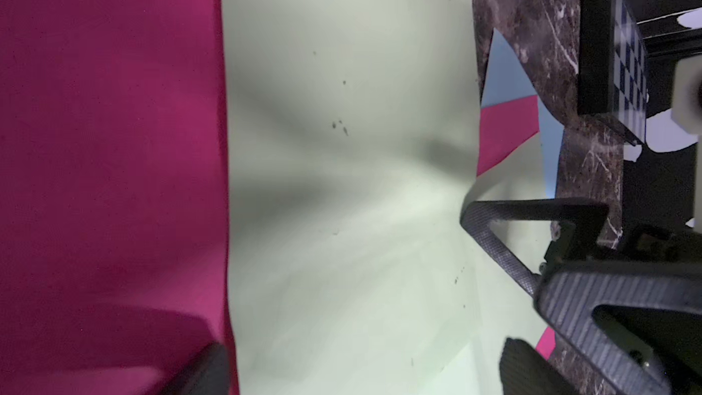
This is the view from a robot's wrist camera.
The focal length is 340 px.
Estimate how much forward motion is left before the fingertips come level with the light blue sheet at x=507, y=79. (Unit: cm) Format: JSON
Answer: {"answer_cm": 17.2}
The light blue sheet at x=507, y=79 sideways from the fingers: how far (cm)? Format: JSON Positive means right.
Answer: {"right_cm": 10.2}
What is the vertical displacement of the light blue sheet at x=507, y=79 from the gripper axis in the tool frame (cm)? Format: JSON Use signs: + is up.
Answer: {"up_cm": 3.0}
